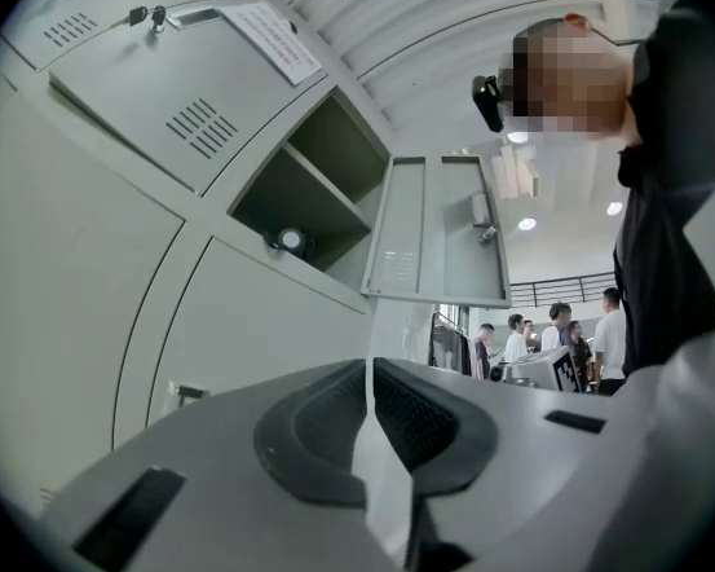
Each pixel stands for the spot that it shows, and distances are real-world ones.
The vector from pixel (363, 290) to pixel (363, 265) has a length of 10.3 centimeters.
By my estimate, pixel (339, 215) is 45.6 centimeters from the camera.
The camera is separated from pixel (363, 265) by 44.0 centimeters.
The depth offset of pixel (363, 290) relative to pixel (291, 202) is -8.6 centimeters.
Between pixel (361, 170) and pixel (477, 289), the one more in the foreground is pixel (477, 289).
